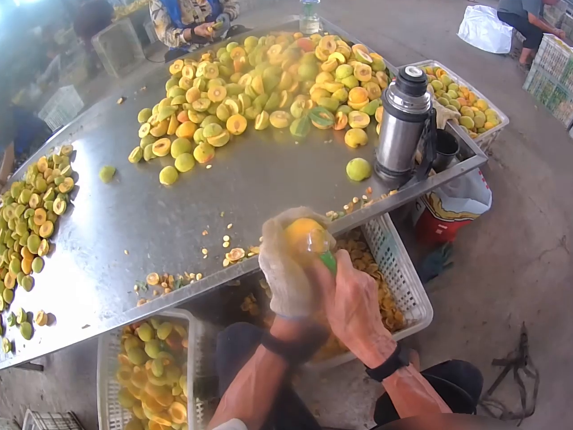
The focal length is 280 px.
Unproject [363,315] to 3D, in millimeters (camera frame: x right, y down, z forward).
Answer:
(96, 127, 321)

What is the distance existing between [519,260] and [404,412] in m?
1.105

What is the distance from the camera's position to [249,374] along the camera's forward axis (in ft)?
1.120

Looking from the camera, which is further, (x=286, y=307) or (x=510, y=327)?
(x=510, y=327)

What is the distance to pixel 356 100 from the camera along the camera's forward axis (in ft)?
2.476

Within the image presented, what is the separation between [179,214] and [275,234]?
1.483ft

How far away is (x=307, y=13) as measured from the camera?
42.67 inches

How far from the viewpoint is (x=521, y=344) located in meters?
0.714

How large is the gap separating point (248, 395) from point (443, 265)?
0.893m

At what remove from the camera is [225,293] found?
36.40 inches

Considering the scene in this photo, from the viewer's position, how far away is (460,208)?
79.3 cm

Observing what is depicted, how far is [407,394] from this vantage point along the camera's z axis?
0.279 m

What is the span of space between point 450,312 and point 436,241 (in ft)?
0.933

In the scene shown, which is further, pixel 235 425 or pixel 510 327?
pixel 510 327

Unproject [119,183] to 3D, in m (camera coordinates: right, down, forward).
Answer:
(-0.561, -0.109, 0.794)

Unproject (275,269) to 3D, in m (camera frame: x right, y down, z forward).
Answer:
(-0.014, 0.066, 0.329)

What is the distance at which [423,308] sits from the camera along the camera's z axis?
0.617 meters

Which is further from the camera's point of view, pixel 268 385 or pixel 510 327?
pixel 510 327

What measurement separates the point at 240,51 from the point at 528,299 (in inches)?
65.58

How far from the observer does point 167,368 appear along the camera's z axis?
0.639m

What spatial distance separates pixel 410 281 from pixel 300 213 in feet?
1.567
